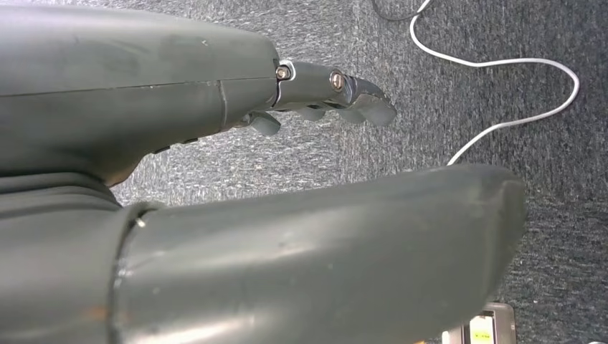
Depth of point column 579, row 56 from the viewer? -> Somewhere near 0.411 metres.
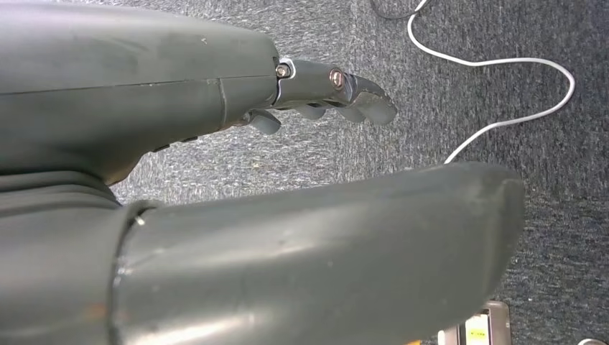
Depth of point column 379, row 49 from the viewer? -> Somewhere near 0.518 metres.
